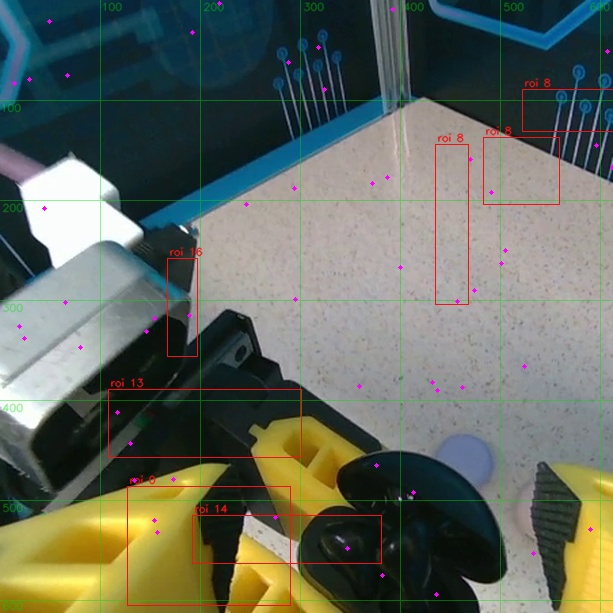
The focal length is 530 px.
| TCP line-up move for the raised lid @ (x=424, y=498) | right: 0.4 in, down: 1.2 in |
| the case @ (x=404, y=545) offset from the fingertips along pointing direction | 0.7 in |
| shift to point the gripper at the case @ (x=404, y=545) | right: 0.2 in, down: 1.4 in |
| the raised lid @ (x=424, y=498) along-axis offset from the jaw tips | 1.0 in |
